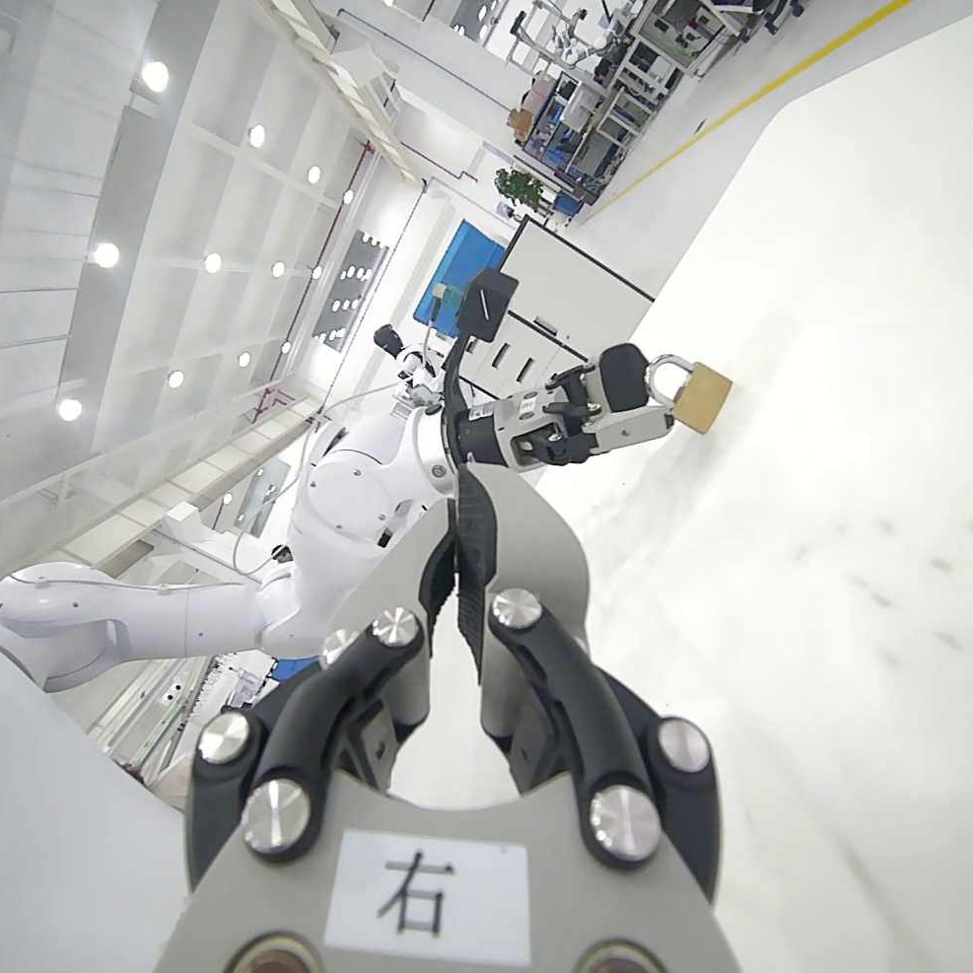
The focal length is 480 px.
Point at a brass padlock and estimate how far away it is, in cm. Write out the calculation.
Location: (698, 402)
Endpoints: (672, 411), (697, 363)
Span in the image = √((697 − 672)² + (411 − 363)²) = 54 px
True span ≈ 3.8 cm
Distance from the camera = focal length × true span ÷ span in the image = 480 × 3.8 ÷ 54 = 33.8 cm
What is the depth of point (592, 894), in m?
0.048
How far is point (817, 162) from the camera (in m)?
0.343
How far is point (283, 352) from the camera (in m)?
6.182
